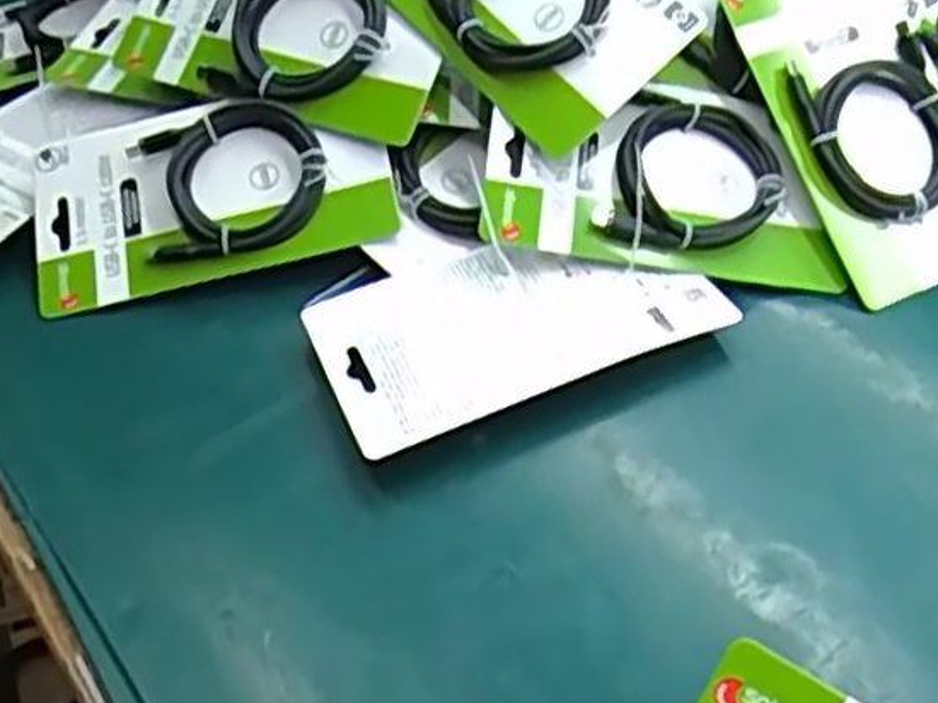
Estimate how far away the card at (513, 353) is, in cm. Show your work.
Edge pixels: (347, 425), (714, 284)
Real size ≈ 18.1 cm
Apparent size = √((714 - 347)² + (425 - 284)²) = 393 px
Focal length ≈ 1120 px
Distance = focal length · real size / apparent size = 1120 · 18.1 / 393 = 51.6 cm
